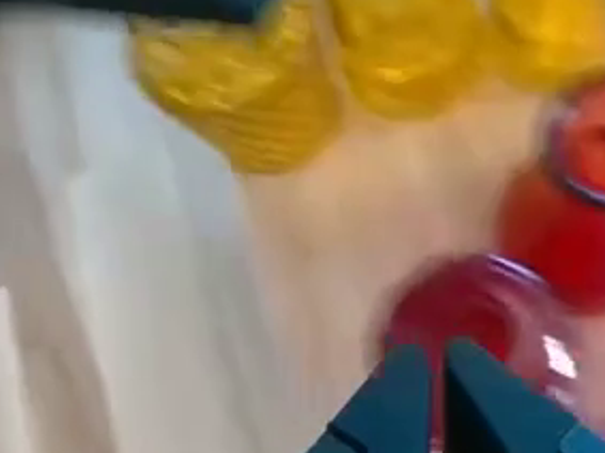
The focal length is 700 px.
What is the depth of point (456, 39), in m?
0.271
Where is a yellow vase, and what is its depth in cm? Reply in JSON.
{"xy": [234, 77], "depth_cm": 24.0}
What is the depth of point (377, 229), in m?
0.301
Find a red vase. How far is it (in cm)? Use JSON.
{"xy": [591, 204], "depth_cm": 19.3}
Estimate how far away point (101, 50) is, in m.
0.404
